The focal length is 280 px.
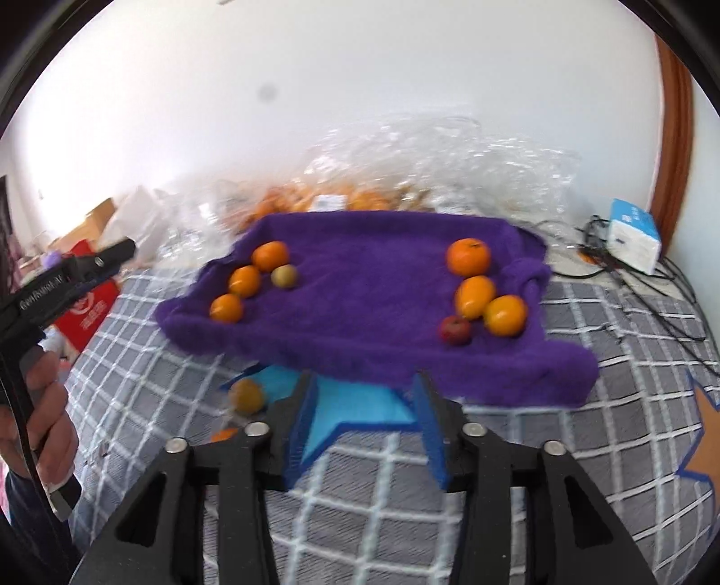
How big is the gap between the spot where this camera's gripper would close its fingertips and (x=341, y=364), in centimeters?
6.9

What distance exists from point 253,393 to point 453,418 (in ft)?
0.51

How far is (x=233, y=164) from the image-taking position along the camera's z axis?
1.587 feet

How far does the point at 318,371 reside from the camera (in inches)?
8.16

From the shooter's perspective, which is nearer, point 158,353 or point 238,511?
point 238,511

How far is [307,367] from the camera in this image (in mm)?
208

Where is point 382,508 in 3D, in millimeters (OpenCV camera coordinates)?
(10, 121, 134)

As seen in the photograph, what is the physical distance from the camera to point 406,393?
193mm

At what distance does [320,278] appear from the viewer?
294 millimetres

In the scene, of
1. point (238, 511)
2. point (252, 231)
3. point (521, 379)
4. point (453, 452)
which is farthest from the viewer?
point (252, 231)

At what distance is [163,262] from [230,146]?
11.20 inches

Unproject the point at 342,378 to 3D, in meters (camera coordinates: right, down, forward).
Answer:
(-0.017, 0.054, 0.204)

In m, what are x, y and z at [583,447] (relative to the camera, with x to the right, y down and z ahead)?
(0.154, 0.099, 0.131)

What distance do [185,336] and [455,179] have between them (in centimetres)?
38.5

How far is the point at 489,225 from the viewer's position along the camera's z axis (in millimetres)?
292

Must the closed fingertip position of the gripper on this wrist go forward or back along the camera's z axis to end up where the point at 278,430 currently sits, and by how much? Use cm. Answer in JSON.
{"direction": "back", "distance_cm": 5.4}

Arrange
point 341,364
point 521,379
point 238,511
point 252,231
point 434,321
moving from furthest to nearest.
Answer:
point 252,231, point 434,321, point 341,364, point 521,379, point 238,511

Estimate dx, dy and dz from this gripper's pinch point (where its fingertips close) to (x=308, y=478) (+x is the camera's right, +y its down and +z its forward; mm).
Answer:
(-38, 75, 24)

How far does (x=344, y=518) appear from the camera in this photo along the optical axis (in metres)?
0.13

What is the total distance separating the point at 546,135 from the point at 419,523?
1.730 feet

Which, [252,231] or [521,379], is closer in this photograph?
[521,379]

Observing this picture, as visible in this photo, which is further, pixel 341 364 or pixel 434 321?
pixel 434 321

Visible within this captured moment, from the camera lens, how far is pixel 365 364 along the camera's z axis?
0.19 m

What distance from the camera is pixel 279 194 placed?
0.44 metres

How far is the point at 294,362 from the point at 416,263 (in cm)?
16.9

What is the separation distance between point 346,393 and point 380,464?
61mm

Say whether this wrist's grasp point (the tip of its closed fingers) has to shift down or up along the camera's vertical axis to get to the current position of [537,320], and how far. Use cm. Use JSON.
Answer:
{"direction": "up", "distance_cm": 2.6}
